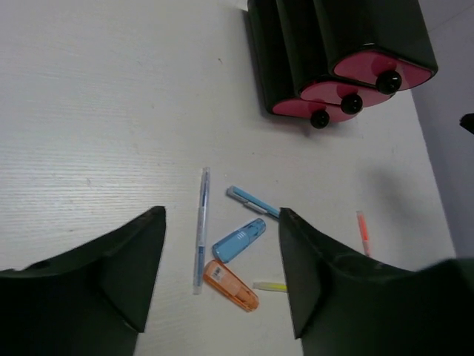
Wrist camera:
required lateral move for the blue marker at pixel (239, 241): right
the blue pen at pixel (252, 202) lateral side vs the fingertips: right
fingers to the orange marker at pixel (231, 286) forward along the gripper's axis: 4.1 centimetres
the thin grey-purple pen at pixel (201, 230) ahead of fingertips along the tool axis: 9.6 centimetres
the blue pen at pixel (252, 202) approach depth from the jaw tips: 14.4 centimetres
